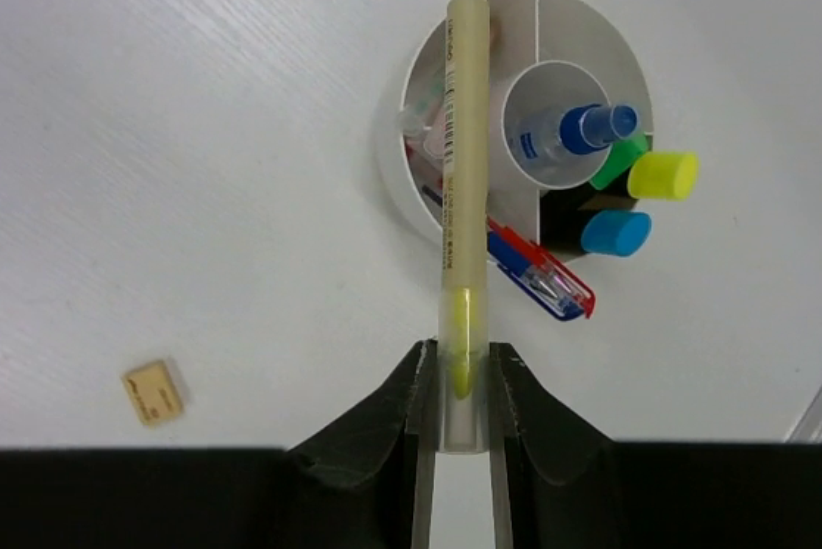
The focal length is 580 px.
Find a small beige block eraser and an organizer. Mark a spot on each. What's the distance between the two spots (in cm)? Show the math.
Small beige block eraser: pixel (150, 389), depth ≈ 33.1 cm
Organizer: pixel (556, 40), depth ≈ 32.0 cm
Gap in the image plane ≈ 30.3 cm
Depth gap = 33.1 − 32.0 = 1.1 cm
Straight-line distance = √(gap in the image plane² + depth gap²) = √(30.3² + 1.1²) = 30.3 cm
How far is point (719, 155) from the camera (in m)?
0.457
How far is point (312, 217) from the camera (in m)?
0.361
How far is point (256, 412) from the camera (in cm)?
36.3
